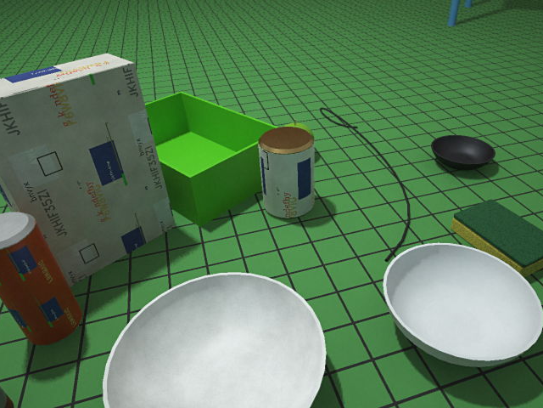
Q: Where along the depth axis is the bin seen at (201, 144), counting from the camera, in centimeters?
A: 76.3
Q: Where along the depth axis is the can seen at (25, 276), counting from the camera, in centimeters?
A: 37.4
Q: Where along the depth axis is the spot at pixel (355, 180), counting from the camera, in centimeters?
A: 64.0
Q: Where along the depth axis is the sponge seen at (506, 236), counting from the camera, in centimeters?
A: 47.2
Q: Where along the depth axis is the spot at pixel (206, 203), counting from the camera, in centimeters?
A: 55.9
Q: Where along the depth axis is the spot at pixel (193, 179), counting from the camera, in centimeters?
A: 52.7
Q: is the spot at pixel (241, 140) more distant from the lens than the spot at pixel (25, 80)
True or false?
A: true
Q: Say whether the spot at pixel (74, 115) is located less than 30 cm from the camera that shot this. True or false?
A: false
